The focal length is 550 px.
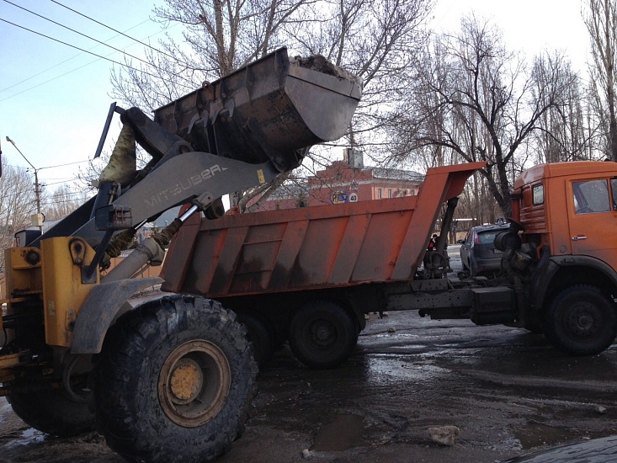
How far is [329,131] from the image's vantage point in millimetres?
5121

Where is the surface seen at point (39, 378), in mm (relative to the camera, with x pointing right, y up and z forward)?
(-2070, -1132, 4203)

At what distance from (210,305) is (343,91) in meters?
2.38

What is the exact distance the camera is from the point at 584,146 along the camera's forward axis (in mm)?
22375

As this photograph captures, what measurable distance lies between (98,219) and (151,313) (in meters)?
0.79

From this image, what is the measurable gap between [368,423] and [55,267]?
3.18 m

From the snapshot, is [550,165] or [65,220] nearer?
[65,220]

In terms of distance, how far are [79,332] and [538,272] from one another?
614 centimetres

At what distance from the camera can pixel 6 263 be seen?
14.2 ft

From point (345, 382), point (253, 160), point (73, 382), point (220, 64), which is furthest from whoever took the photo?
point (220, 64)

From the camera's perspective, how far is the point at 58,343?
12.5ft

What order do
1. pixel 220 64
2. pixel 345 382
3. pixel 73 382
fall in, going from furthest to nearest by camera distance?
1. pixel 220 64
2. pixel 345 382
3. pixel 73 382

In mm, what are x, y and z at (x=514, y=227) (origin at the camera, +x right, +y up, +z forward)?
(3281, 60, 8672)

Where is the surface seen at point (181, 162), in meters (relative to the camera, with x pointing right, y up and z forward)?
(-1.07, 0.58, 4.58)

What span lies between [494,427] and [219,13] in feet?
37.8

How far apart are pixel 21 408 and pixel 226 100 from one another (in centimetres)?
332

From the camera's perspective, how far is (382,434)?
16.0 ft

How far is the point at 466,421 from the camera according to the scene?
5.16 meters

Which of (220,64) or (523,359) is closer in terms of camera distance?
(523,359)

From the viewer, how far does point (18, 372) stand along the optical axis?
411cm

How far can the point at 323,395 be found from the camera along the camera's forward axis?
638cm

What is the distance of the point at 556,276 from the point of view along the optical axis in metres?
7.62

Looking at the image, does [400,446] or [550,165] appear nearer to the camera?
[400,446]
